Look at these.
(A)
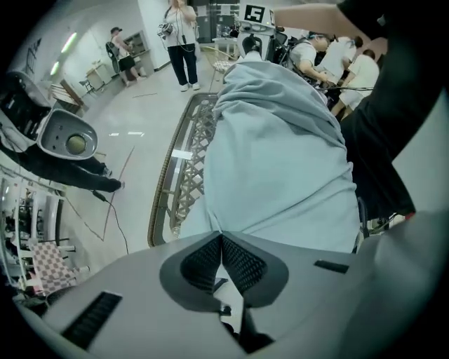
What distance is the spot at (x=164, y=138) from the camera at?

Along the camera's viewing axis, the spot at (x=164, y=138) is 113.6 centimetres out.

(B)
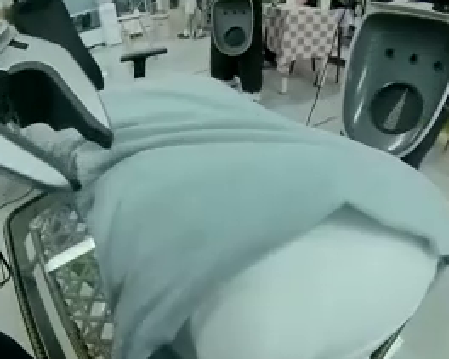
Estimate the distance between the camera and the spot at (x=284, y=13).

Relative to the camera, the spot at (x=284, y=13) sits at a depth of 199.8 centimetres.

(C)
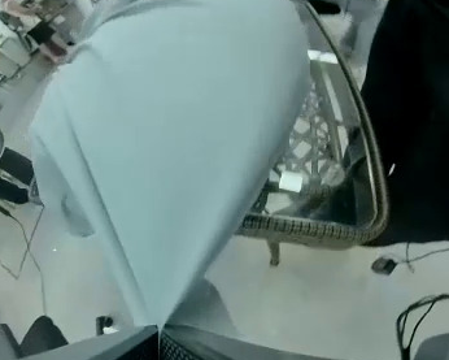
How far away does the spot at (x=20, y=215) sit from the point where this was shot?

Looking through the camera, the spot at (x=20, y=215) is about 109.0 centimetres away.

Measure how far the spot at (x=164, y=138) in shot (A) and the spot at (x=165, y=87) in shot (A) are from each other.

The vector from the spot at (x=164, y=138) in shot (A) to the spot at (x=165, y=87) in shot (A) has a length of 138.4 centimetres.

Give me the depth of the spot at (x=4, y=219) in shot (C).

In camera coordinates, the spot at (x=4, y=219) in shot (C) has a depth of 110.1 centimetres.

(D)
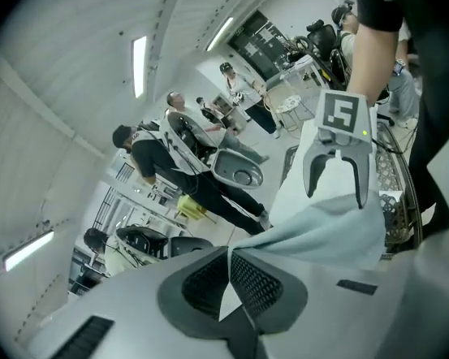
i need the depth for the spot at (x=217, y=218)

The camera is separated from the spot at (x=217, y=218) by 221.3 centimetres.

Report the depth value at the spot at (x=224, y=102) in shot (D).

The camera depth at the spot at (x=224, y=102) in shot (D) is 351.4 centimetres.

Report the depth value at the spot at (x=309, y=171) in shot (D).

The camera is separated from the spot at (x=309, y=171) in shot (D) by 21.8 centimetres.

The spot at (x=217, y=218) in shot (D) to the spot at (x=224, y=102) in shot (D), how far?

The spot at (x=217, y=218) in shot (D) and the spot at (x=224, y=102) in shot (D) are 343.6 centimetres apart.

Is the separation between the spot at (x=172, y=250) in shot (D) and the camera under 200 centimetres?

Yes.

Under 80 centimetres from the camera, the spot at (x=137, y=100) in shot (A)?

No.

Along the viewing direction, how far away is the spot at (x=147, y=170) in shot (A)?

The spot at (x=147, y=170) in shot (A) has a depth from the camera of 101.0 centimetres.

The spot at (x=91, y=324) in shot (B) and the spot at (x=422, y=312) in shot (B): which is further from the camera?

Given the spot at (x=91, y=324) in shot (B) and the spot at (x=422, y=312) in shot (B), the farther one from the lens is the spot at (x=422, y=312) in shot (B).

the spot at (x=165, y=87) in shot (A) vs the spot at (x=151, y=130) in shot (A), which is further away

Measured from the camera, the farther of the spot at (x=165, y=87) in shot (A) and the spot at (x=151, y=130) in shot (A) is the spot at (x=165, y=87) in shot (A).

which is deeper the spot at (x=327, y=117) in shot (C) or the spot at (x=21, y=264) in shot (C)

Of the spot at (x=327, y=117) in shot (C) and the spot at (x=21, y=264) in shot (C), the one farther from the camera is the spot at (x=21, y=264) in shot (C).

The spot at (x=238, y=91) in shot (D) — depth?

From where the picture was taken, the spot at (x=238, y=91) in shot (D) is about 170.1 centimetres away.

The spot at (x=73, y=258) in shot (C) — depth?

The camera depth at the spot at (x=73, y=258) in shot (C) is 87.4 centimetres.

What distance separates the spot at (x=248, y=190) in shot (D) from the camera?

The camera depth at the spot at (x=248, y=190) in shot (D) is 197.8 centimetres.

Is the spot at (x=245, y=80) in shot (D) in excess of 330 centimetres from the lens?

No.

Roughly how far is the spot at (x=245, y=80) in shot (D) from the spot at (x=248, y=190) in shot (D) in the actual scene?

A string stretched from the spot at (x=245, y=80) in shot (D) to the spot at (x=248, y=190) in shot (D) would measure 176.9 centimetres.

